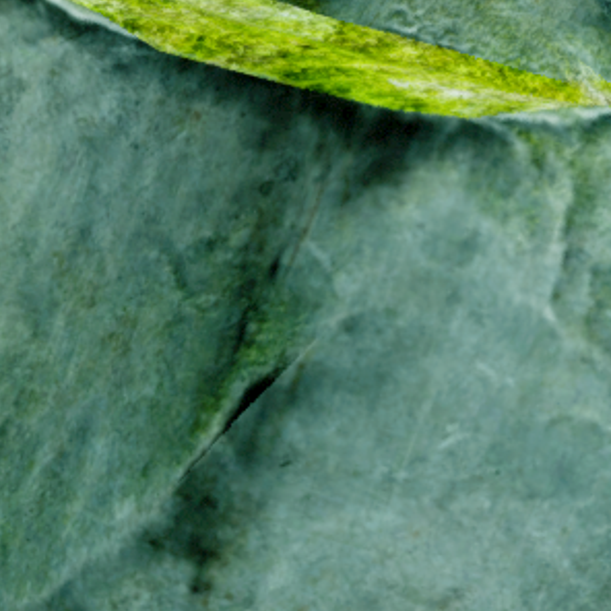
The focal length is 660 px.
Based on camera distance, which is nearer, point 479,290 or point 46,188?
point 479,290

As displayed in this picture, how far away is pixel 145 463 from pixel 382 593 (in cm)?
34

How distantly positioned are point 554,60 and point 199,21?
2.26ft

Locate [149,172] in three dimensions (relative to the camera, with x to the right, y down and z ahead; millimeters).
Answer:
(-196, -174, 946)

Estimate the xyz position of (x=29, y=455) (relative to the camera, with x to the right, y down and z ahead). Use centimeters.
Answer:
(-36, 20, 97)

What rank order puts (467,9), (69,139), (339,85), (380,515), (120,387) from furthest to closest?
(467,9), (69,139), (120,387), (339,85), (380,515)

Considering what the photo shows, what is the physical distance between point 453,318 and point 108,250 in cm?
49

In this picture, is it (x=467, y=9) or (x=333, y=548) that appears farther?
(x=467, y=9)

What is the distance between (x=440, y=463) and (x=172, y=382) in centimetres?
35

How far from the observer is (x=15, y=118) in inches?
40.1

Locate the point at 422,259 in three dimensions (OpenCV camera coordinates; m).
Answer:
(0.14, -0.05, 0.75)

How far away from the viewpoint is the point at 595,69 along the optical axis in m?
1.31

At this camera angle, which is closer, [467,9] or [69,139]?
[69,139]

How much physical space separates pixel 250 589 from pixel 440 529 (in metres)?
0.25

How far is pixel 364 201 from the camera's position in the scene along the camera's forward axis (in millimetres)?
767

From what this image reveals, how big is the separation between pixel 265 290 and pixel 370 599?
411 millimetres

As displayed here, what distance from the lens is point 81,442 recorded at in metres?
0.93

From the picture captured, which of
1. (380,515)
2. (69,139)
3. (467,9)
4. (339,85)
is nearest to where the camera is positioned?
(380,515)

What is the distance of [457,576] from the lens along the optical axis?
2.61 ft

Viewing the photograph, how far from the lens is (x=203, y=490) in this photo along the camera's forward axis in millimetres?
827

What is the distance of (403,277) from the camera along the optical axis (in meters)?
0.75

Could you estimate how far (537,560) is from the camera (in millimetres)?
774

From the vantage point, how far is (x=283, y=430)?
0.79m
